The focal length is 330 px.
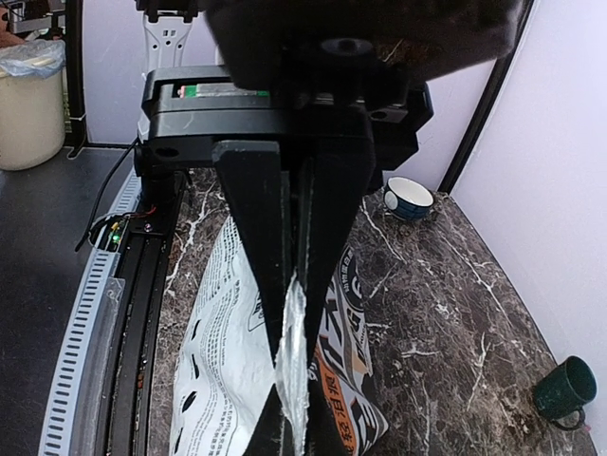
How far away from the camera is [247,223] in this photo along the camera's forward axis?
0.095 meters

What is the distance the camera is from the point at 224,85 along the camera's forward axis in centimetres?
9.3

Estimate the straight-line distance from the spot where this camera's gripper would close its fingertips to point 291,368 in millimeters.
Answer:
18

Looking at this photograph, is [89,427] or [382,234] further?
[382,234]

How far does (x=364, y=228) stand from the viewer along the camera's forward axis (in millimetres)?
654

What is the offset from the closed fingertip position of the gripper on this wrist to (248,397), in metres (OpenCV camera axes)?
(-0.020, 0.020, 0.032)

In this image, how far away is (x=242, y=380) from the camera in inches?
5.23

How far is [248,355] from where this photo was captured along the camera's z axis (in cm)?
13.9

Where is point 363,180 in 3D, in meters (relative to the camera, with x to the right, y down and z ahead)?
(0.021, -0.014, 0.096)

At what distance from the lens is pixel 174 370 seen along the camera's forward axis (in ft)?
1.150

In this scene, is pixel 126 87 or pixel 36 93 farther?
pixel 126 87

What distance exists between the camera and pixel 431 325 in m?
0.490

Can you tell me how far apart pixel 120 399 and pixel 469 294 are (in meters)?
0.608

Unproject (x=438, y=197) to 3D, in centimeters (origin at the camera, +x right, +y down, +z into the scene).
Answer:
(39.9, -8.7, 84.2)

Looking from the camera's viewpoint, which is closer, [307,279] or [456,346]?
[307,279]

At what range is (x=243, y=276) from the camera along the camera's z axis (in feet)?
0.612

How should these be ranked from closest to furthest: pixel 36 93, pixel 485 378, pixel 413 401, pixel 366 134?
1. pixel 366 134
2. pixel 413 401
3. pixel 485 378
4. pixel 36 93

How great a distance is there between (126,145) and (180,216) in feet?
1.016

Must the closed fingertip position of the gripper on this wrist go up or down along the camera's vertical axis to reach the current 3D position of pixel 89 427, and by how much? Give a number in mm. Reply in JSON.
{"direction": "down", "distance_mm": 167}

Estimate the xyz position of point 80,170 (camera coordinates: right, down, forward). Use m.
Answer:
(-0.467, -0.126, 0.595)

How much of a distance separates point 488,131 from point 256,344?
0.870 metres

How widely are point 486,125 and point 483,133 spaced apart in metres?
0.023

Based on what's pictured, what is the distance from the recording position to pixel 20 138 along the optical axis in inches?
19.63

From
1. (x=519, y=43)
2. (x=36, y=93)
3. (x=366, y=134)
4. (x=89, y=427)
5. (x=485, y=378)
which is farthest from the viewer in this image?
(x=519, y=43)

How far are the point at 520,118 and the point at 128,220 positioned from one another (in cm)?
89.0

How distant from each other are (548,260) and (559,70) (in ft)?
1.409

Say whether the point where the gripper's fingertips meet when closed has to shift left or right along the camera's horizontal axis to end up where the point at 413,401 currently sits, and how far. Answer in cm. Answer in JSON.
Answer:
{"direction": "right", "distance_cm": 16.2}
